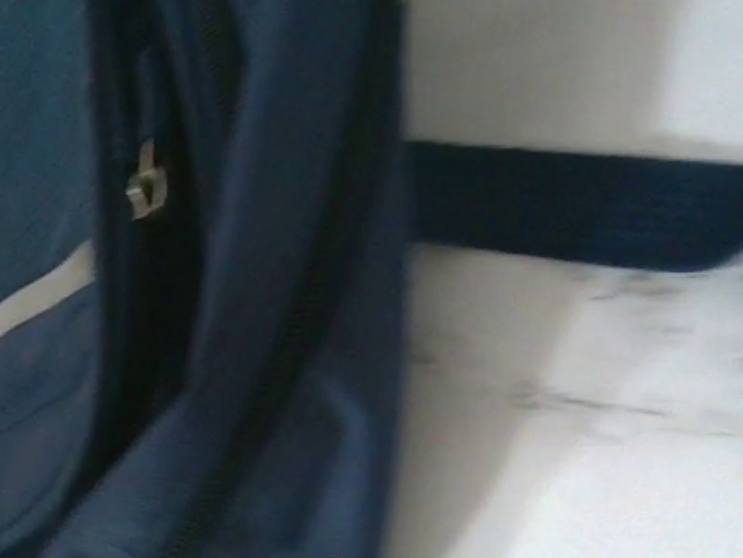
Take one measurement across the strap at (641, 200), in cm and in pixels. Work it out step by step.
Real span ≈ 2.2 cm
Opposite edges: (639, 268), (643, 159)
Apparent span = √((643 − 639)² + (268 − 159)²) = 109 px
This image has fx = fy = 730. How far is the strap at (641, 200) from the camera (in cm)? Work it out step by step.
Distance from the camera = focal length × real span ÷ apparent span = 730 × 2.2 ÷ 109 = 14.7 cm
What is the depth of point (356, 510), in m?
0.149
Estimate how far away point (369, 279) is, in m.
0.139
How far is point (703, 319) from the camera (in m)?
0.140
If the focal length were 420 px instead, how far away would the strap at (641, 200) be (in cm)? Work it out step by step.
Distance from the camera = focal length × real span ÷ apparent span = 420 × 2.2 ÷ 109 = 8.5 cm
